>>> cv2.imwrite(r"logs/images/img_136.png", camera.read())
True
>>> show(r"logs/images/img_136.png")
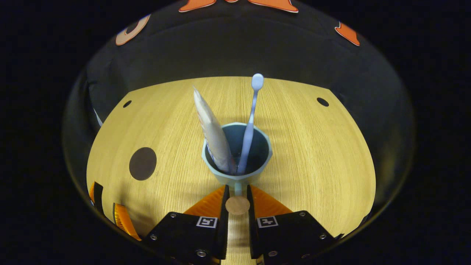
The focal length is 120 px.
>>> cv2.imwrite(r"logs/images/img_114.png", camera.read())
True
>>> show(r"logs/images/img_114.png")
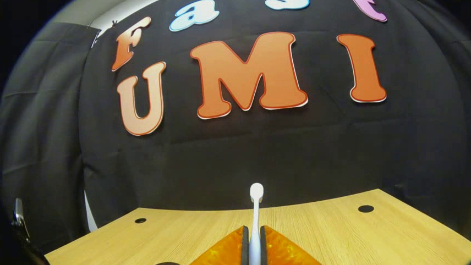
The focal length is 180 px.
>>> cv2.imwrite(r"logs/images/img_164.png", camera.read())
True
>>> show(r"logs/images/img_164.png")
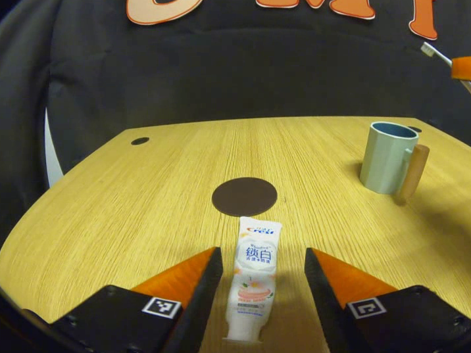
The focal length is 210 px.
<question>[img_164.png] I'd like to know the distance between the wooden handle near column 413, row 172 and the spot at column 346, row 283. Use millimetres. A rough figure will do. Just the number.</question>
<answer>208</answer>
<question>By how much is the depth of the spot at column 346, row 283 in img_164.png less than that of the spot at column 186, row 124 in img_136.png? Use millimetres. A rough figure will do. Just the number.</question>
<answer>175</answer>
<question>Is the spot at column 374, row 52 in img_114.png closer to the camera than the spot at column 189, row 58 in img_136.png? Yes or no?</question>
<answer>No.</answer>
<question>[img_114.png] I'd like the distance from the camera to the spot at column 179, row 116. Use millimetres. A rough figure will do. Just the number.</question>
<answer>581</answer>
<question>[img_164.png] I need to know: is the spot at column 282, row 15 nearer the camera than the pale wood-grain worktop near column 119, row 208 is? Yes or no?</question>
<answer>No.</answer>
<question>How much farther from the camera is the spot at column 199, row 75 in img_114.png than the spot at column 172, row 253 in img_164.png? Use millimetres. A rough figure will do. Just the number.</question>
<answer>326</answer>
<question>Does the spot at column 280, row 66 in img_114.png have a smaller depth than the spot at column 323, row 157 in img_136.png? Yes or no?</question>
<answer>No.</answer>
